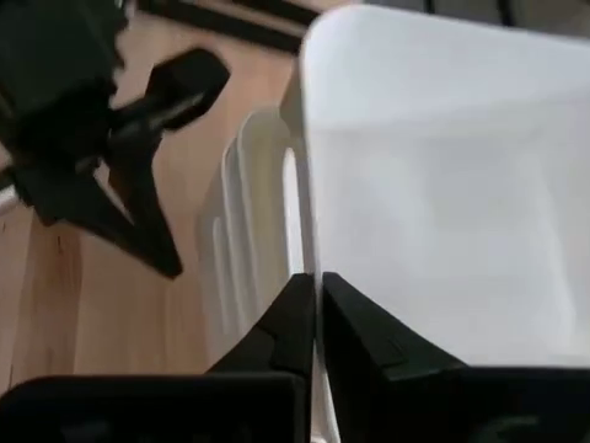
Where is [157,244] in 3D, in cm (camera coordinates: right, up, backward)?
(-7.7, -1.3, -22.1)

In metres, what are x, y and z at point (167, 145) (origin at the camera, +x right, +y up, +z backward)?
(-0.131, 0.078, -0.406)

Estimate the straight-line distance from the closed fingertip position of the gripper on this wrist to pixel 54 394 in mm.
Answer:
81

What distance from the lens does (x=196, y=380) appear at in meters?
0.04

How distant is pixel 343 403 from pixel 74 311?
12.54 inches

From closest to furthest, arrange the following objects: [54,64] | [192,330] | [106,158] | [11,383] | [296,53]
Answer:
[54,64] → [106,158] → [11,383] → [192,330] → [296,53]

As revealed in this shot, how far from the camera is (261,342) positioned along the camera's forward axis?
67mm

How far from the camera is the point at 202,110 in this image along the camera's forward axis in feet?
0.77

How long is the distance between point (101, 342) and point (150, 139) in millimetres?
207

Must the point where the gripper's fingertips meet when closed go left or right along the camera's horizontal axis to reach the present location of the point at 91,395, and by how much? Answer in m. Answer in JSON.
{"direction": "left", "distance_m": 0.024}

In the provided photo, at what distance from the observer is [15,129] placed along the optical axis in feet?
0.53

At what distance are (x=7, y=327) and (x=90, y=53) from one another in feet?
0.82

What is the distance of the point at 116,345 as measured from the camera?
334mm

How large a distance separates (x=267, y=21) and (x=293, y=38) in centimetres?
3.9

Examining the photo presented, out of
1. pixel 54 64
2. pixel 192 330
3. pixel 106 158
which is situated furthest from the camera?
pixel 192 330

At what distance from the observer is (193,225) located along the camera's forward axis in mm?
396

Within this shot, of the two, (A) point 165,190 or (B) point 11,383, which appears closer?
(B) point 11,383

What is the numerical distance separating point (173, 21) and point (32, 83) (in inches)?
13.48

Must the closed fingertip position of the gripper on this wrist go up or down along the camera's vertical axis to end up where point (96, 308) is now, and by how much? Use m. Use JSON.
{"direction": "down", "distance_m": 0.055}

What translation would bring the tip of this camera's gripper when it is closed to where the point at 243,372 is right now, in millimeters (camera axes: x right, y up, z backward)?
(-14, -3, 52)

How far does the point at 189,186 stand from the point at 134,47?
163 millimetres

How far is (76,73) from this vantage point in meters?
0.16

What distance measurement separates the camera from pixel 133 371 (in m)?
0.34

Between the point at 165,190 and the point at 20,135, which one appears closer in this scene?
the point at 20,135

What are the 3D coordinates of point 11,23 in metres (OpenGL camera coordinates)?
(-0.112, 0.078, -0.153)

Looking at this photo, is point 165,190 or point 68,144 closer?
point 68,144

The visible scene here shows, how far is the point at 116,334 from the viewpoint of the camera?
0.34m
